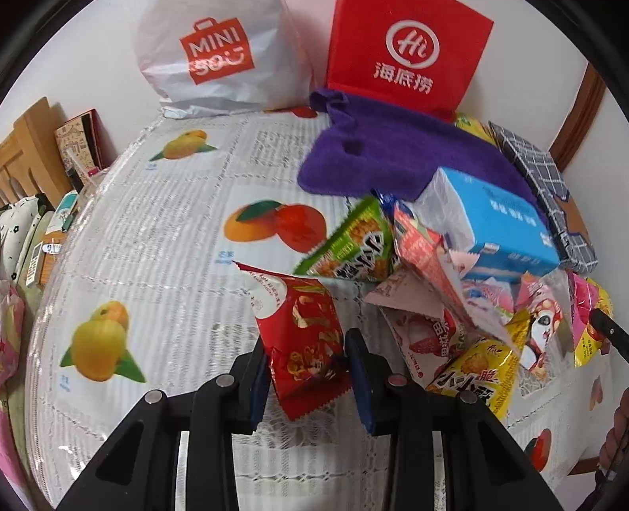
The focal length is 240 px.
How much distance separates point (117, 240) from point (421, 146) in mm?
396

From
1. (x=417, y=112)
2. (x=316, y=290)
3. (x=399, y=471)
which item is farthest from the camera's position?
(x=417, y=112)

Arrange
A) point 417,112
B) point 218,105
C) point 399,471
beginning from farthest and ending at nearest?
point 417,112, point 218,105, point 399,471

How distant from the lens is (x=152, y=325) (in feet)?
0.437

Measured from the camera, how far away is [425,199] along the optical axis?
0.708 ft

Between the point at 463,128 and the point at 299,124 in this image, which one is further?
the point at 463,128

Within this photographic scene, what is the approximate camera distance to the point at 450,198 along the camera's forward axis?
6.83 inches

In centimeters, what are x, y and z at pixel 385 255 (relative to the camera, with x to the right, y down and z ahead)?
(4.5, -0.1, 15.1)

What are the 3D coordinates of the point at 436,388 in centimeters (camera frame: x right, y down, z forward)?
(7.8, 8.2, 12.2)

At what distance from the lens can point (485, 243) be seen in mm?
144

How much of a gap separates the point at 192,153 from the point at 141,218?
4.11 inches

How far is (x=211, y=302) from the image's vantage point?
15.0 cm

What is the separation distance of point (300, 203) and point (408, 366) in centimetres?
15.6

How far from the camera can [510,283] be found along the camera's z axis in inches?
7.83

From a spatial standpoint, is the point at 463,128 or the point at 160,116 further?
the point at 463,128

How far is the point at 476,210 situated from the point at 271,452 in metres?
0.217

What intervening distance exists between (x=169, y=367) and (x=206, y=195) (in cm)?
15.1

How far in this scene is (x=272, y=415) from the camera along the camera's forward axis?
114 millimetres

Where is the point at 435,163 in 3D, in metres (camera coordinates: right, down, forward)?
(0.168, -0.130, 0.292)

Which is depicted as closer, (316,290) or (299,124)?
(316,290)

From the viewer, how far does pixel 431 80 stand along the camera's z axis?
0.280 meters

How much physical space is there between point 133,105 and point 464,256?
67.5 cm

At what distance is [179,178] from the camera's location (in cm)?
21.5
